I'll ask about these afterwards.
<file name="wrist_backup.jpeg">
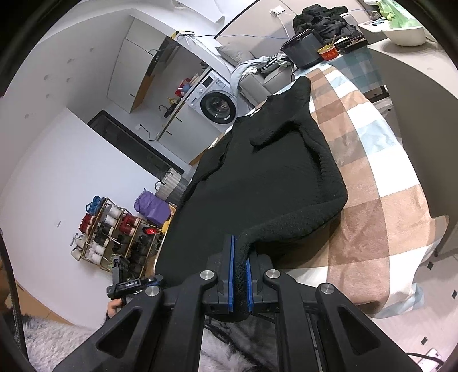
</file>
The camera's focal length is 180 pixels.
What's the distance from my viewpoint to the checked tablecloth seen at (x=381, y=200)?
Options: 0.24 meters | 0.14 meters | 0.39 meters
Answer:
0.14 meters
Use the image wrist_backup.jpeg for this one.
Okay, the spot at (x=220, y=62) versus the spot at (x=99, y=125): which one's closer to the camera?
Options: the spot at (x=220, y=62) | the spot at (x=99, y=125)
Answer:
the spot at (x=220, y=62)
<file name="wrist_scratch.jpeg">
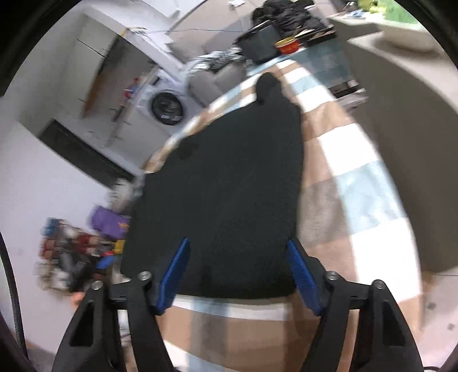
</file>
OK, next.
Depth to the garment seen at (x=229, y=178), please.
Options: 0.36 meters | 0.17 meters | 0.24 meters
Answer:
0.24 meters
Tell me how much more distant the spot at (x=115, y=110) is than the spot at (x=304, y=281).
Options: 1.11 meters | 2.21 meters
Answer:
2.21 meters
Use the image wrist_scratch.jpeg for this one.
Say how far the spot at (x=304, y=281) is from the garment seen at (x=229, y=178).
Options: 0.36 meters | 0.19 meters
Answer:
0.19 meters
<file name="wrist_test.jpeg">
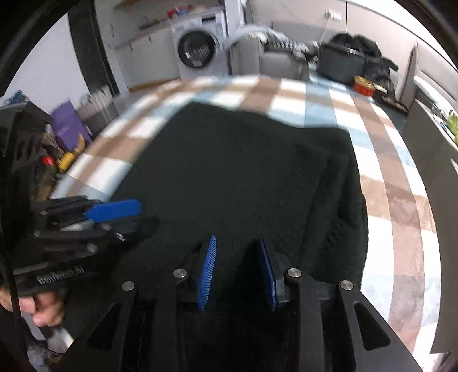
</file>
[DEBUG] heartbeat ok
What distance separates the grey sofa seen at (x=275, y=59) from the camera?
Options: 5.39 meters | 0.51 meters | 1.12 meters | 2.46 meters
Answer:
1.12 meters
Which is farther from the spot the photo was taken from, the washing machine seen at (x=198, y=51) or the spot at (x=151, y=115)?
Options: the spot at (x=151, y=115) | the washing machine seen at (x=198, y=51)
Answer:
the washing machine seen at (x=198, y=51)
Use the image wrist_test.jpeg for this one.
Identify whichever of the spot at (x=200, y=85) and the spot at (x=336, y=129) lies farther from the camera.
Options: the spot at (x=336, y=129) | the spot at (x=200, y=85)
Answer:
the spot at (x=200, y=85)
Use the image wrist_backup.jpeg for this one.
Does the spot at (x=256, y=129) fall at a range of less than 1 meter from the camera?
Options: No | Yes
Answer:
Yes
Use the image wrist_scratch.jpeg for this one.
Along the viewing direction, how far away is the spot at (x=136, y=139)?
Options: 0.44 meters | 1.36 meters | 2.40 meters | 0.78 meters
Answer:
2.40 meters
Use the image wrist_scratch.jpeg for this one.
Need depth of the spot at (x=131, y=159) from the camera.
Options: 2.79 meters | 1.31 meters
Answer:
2.79 meters
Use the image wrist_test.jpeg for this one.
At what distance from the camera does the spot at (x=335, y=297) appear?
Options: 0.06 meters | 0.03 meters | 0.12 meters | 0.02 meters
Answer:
0.06 meters
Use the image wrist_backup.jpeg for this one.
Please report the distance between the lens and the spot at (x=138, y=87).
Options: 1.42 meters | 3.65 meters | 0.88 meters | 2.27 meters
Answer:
2.27 meters
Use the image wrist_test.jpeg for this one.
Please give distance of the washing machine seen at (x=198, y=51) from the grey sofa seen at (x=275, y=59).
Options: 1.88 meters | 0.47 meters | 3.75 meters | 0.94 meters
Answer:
0.94 meters
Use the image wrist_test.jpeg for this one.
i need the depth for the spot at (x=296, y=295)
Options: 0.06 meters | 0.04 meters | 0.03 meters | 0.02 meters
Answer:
0.06 meters
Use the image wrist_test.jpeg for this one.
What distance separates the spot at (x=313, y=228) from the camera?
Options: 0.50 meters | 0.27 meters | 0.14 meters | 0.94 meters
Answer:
0.14 meters
